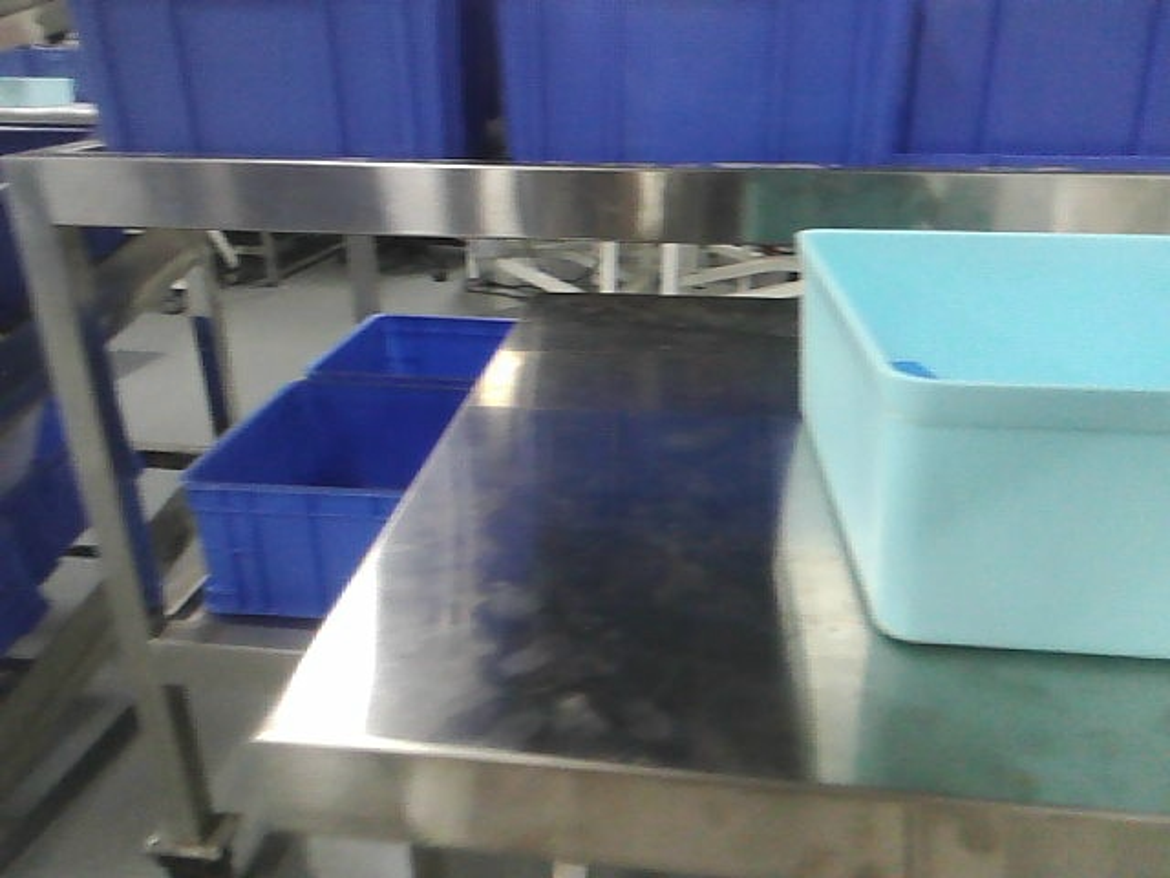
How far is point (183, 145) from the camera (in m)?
0.802
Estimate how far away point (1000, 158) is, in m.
0.837
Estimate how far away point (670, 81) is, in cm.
76.0
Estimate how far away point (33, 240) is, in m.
0.793
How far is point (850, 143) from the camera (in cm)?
76.5
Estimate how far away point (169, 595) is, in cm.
103.3
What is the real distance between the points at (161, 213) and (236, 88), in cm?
12.6
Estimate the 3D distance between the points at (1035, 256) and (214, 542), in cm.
84.2
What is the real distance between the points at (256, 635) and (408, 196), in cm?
52.1
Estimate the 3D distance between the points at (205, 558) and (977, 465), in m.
0.898
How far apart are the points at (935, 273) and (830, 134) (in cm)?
32.6
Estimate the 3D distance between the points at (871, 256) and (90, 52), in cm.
69.6
